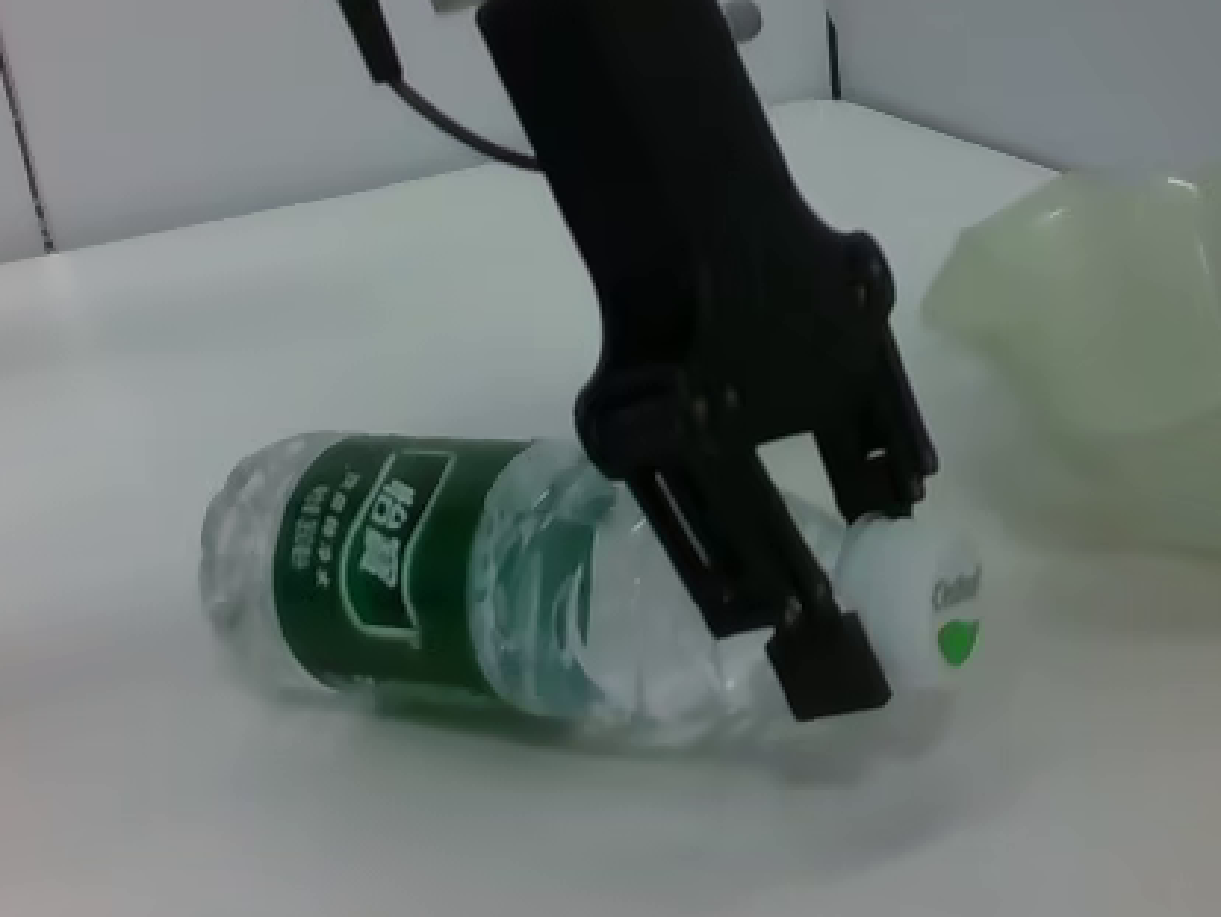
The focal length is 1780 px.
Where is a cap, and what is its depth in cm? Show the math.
Pixel: (912, 576)
Endpoints: (903, 691), (912, 523)
Size in the image = √((912 − 903)² + (691 − 523)²) = 168 px
True size ≈ 3.1 cm
Distance from the camera = focal length × true size ÷ size in the image = 1780 × 3.1 ÷ 168 = 32.8 cm
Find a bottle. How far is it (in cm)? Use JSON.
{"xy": [458, 573], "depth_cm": 36.5}
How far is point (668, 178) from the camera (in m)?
0.301
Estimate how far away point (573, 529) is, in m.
0.357
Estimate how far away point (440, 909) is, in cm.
34.8
